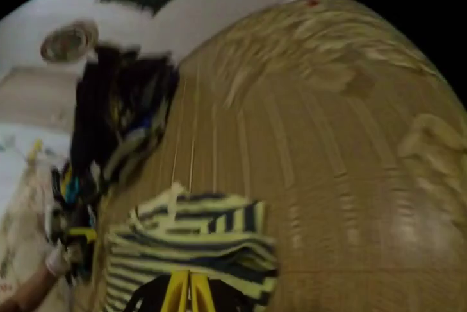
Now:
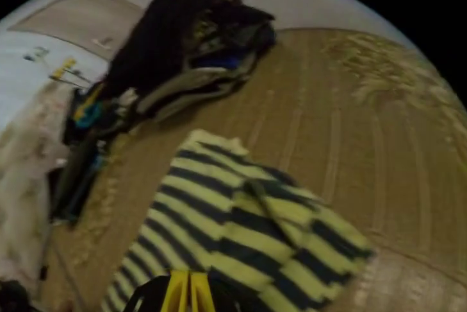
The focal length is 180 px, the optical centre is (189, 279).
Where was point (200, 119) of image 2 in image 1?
[145, 174]
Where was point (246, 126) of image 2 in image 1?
[168, 168]
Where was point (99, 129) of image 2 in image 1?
[84, 198]
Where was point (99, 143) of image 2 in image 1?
[89, 208]
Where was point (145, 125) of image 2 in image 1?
[115, 187]
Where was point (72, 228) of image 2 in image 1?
[88, 281]
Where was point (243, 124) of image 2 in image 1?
[166, 167]
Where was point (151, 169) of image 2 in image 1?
[126, 220]
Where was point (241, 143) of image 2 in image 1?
[167, 183]
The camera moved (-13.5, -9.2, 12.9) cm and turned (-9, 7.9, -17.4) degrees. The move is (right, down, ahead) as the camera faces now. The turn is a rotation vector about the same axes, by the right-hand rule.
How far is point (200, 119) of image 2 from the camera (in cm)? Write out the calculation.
In image 1: (145, 174)
Lens distortion: too large to triangulate
Estimated depth ≈ 39.7 cm
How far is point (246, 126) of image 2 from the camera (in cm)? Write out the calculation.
In image 1: (168, 168)
Lens distortion: too large to triangulate
Estimated depth ≈ 29.5 cm
